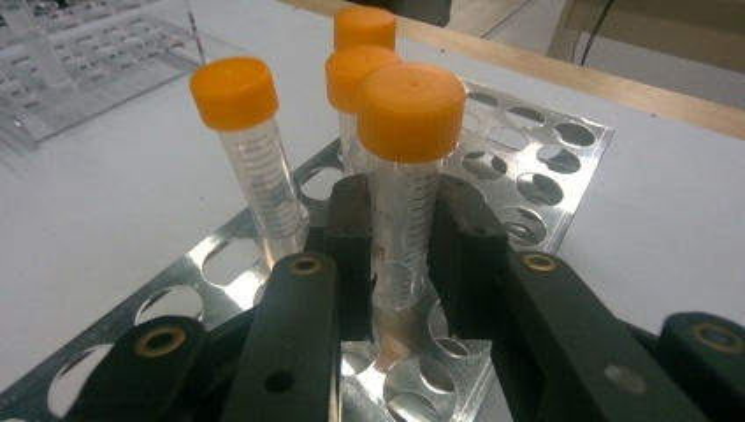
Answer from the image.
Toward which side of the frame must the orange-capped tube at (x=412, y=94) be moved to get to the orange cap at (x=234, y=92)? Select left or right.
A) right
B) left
B) left
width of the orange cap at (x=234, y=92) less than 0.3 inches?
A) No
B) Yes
A) No
